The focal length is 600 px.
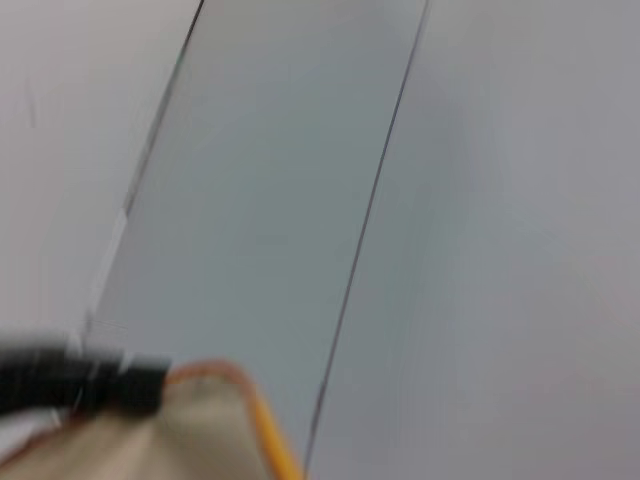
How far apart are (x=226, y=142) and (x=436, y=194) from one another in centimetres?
30.8

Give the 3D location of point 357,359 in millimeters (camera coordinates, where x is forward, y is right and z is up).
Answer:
(720, 36, -140)

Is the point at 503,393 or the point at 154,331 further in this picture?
the point at 154,331

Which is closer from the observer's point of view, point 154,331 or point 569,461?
point 569,461

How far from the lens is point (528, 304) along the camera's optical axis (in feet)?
2.146

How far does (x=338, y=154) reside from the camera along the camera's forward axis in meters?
0.784

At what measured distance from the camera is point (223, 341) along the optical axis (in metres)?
0.779

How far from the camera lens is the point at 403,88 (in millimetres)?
768

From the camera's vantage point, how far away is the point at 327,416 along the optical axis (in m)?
0.719

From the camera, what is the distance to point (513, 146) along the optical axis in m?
0.696

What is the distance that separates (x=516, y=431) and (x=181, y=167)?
556mm

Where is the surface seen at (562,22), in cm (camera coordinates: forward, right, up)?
(70.9, 27.3, 25.4)

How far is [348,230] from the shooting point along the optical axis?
761mm

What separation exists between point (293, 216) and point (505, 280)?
27.9 cm

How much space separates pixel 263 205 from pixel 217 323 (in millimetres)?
166

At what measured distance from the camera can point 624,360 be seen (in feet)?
1.985

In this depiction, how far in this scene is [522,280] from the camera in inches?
26.05

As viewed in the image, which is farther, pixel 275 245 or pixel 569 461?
pixel 275 245

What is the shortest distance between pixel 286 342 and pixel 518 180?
0.337 metres

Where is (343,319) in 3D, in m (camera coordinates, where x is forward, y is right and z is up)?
(0.740, 0.020, -0.096)

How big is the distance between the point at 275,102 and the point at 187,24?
0.578 feet
